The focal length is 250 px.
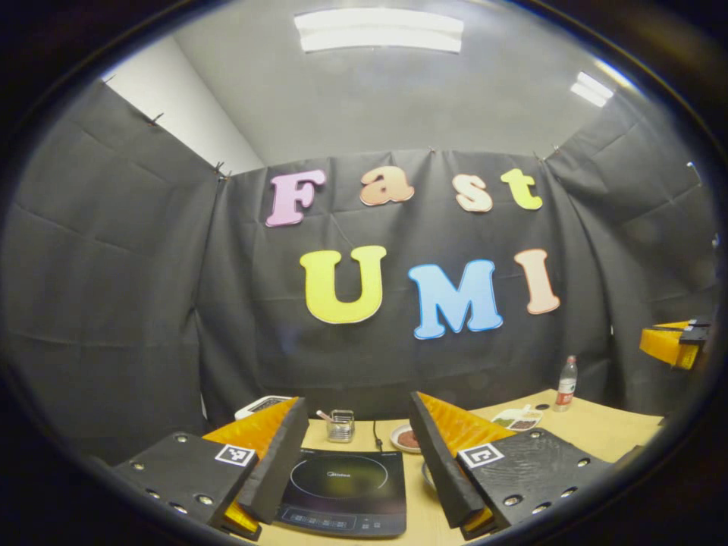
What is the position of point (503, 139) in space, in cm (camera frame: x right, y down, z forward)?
(154.8, -169.6, 198.1)

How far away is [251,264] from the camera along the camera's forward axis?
1004mm

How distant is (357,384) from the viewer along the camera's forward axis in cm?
85.6

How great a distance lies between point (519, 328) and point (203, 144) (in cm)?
263.9

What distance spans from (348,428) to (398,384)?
29.5 cm

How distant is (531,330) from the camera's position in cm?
84.3

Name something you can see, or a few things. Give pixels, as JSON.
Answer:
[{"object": "table", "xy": [603, 425]}, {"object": "cooktop", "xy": [340, 493]}]

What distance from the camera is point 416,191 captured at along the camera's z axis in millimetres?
1085

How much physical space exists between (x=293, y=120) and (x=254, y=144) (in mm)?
625

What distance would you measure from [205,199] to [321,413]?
1.293 meters

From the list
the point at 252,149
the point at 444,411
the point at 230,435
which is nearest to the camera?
the point at 230,435

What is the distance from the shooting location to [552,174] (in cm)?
94.4

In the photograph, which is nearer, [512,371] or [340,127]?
[512,371]

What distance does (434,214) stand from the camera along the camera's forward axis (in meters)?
1.035

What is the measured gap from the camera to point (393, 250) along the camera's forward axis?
0.994 m

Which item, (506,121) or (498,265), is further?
(506,121)

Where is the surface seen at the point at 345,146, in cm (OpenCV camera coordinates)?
(-20.9, -165.4, 244.9)

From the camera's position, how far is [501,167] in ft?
3.651
